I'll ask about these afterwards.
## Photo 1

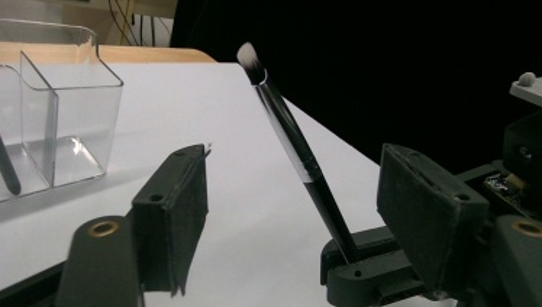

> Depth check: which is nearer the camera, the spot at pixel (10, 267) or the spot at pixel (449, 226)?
the spot at pixel (449, 226)
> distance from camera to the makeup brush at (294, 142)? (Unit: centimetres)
9.6 cm
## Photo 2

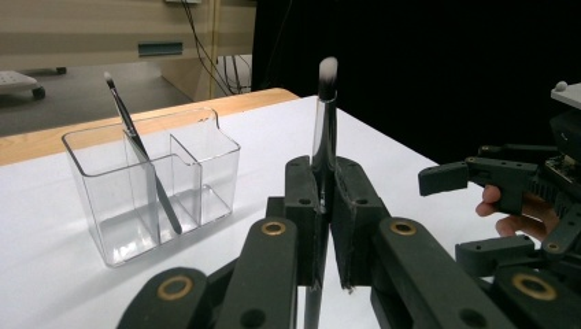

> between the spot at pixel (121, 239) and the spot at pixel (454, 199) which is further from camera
the spot at pixel (454, 199)
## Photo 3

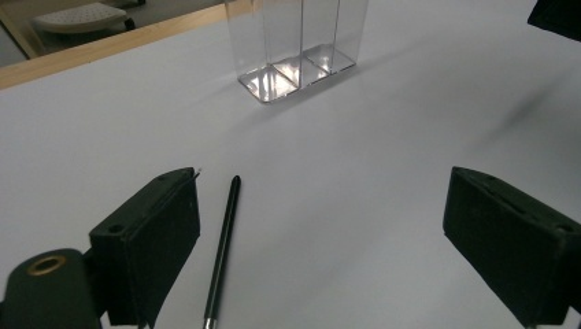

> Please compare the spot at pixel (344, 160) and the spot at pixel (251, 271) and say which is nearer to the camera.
the spot at pixel (251, 271)
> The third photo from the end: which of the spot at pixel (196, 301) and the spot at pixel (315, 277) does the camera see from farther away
the spot at pixel (315, 277)
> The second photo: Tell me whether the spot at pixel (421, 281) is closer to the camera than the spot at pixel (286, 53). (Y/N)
Y
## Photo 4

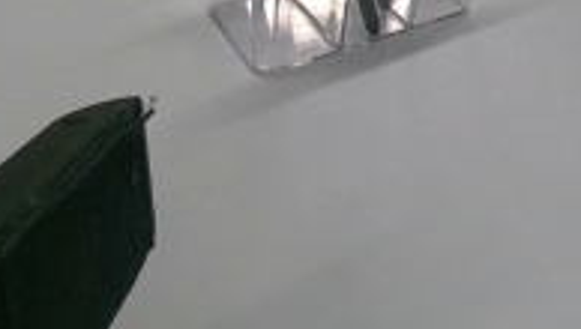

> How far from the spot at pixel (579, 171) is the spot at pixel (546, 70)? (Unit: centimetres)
6.6 cm
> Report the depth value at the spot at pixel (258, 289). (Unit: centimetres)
22.1 cm
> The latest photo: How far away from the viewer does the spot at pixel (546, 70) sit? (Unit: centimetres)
30.5 cm
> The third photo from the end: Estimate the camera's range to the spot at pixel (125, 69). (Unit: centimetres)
203.9 cm
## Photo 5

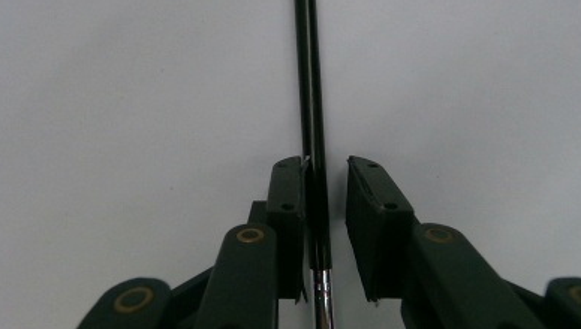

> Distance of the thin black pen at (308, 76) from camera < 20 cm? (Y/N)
Y
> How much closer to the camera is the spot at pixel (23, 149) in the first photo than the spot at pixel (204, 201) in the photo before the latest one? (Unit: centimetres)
5.5 cm
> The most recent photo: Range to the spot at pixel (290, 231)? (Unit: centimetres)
7.1 cm
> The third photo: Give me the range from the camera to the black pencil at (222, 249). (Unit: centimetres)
19.1 cm
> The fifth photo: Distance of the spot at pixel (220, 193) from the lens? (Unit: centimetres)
11.1 cm
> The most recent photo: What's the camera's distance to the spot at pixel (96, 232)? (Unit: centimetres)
11.1 cm
